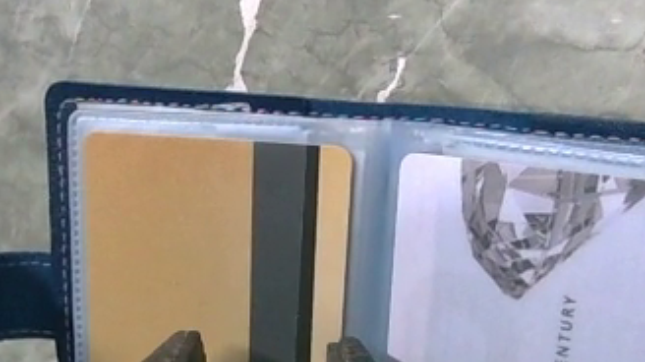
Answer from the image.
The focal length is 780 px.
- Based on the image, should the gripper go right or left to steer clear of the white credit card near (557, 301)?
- Left
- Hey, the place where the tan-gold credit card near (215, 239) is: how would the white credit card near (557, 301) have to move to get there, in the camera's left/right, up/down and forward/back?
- 5.8cm to the left / 1.1cm up / 3.1cm forward
